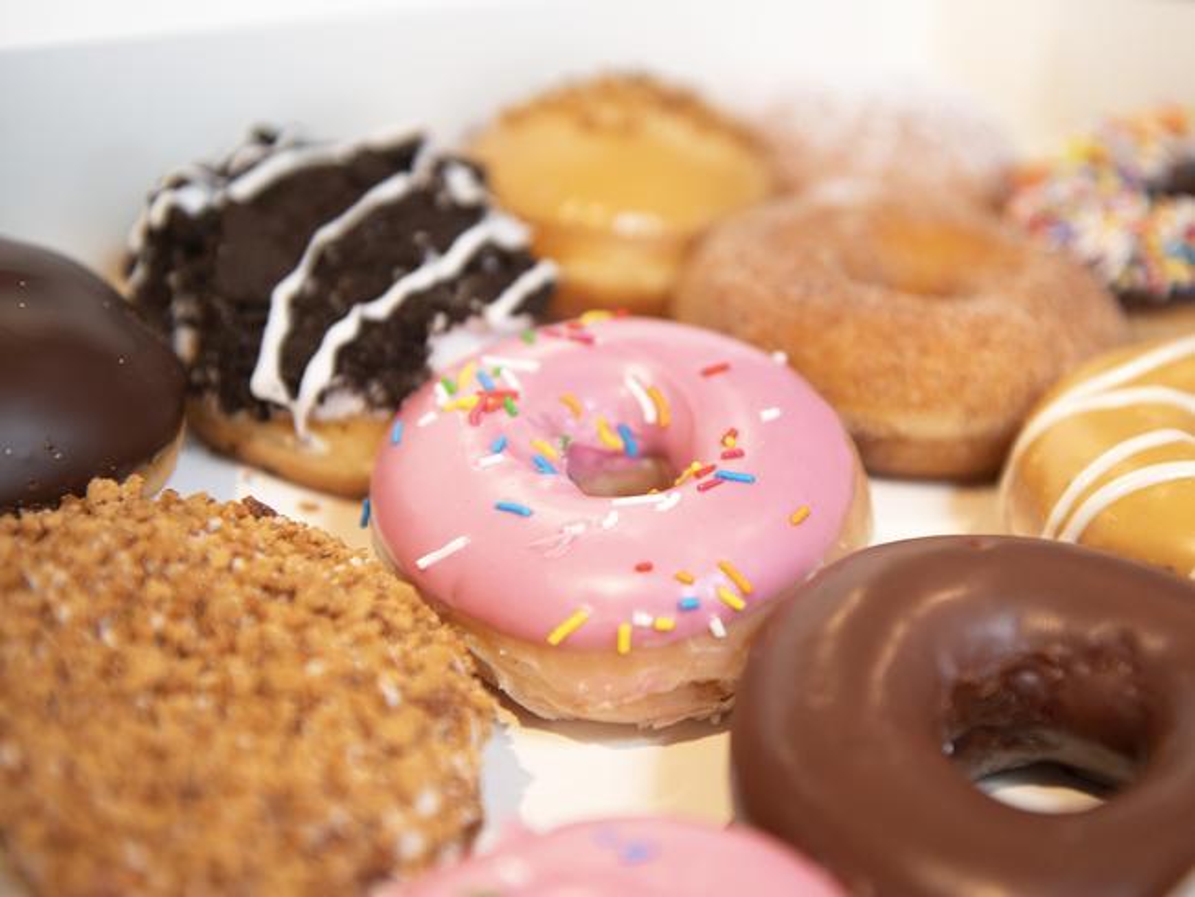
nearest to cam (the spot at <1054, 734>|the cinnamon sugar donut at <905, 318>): the spot at <1054, 734>
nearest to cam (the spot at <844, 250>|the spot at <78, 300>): the spot at <78, 300>
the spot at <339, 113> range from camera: 17.5 in
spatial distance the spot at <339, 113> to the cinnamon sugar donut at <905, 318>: 5.5 in
